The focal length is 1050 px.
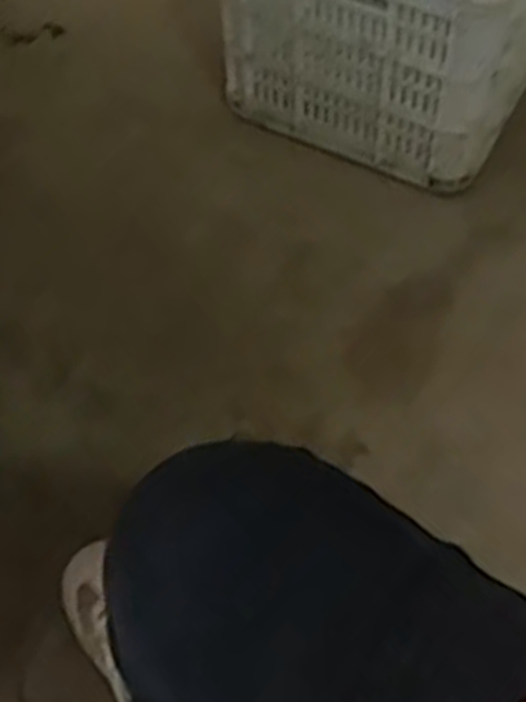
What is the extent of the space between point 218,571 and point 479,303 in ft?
2.336

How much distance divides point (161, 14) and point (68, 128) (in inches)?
8.56

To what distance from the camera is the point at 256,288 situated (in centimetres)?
118.6

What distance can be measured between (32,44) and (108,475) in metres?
0.666

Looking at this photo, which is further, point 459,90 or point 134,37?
point 134,37

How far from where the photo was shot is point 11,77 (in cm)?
139.4

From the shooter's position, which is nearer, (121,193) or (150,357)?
(150,357)

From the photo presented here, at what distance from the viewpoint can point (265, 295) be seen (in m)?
1.180

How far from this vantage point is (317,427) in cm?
110.6

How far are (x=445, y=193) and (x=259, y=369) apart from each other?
1.039 ft

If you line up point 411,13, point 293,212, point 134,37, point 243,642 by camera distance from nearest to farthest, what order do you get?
point 243,642 < point 411,13 < point 293,212 < point 134,37

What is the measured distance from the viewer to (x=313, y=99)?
1245 millimetres

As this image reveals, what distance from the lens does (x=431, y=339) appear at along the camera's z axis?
1.138m

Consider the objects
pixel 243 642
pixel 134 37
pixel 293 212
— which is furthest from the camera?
pixel 134 37

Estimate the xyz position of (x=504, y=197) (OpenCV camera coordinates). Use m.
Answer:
(0.287, -0.182, 1.226)

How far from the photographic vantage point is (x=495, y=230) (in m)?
1.200

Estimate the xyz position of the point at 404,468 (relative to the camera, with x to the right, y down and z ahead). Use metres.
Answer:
(0.145, 0.121, 1.082)

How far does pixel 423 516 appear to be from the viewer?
1065 mm

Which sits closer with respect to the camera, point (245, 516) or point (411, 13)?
point (245, 516)

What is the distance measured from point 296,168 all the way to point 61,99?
1.155 ft

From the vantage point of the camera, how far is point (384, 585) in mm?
523

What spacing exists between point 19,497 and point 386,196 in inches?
21.06

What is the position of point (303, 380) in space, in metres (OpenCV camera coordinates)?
(0.044, 0.031, 1.128)
